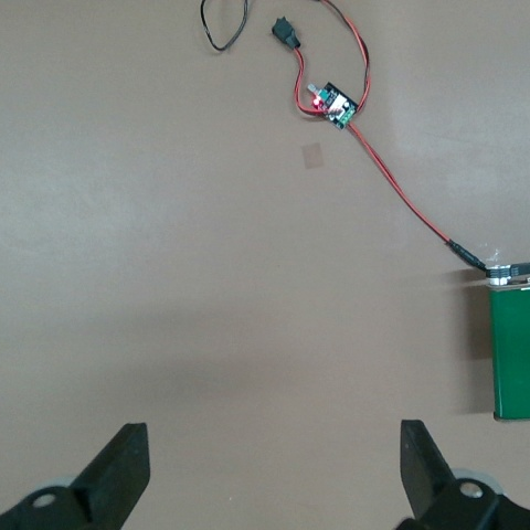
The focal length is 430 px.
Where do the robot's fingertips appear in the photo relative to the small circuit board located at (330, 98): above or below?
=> Below.
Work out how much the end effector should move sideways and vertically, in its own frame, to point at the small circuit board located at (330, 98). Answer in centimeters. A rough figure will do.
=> 4 centimeters to the right, then 24 centimeters up.
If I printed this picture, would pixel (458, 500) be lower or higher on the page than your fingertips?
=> Lower.
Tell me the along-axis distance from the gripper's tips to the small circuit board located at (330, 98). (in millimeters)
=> About 376 millimeters.
